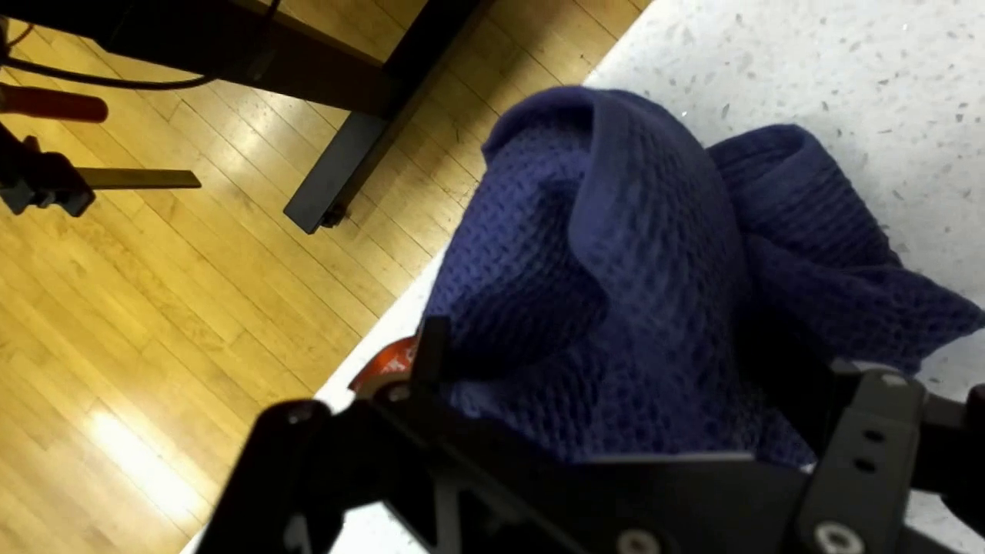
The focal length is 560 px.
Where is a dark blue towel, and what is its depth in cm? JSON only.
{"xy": [634, 233], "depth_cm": 13.0}
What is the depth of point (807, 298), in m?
0.16
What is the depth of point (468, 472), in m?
0.09
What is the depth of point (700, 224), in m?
0.14
